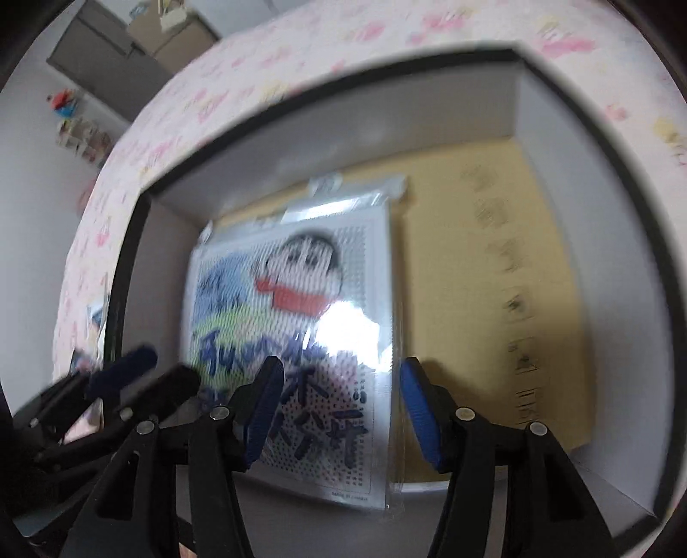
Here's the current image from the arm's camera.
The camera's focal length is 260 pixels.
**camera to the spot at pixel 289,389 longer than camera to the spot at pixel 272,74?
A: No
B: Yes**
A: No

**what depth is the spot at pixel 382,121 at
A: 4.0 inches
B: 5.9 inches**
B: 5.9 inches

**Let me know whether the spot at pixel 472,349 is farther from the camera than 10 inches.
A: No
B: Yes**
A: No

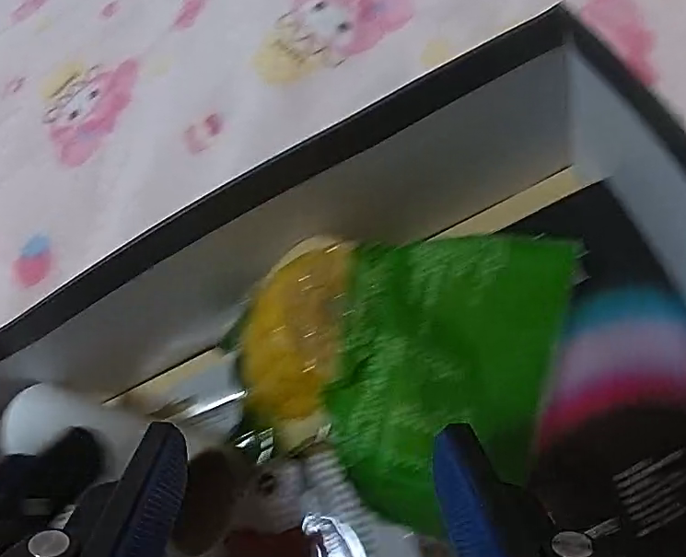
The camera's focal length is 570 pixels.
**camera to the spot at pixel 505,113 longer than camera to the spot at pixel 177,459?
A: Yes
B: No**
A: Yes

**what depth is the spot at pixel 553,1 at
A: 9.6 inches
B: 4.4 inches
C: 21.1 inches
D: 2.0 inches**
A: 9.6 inches

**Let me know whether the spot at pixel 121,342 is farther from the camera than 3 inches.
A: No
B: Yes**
B: Yes

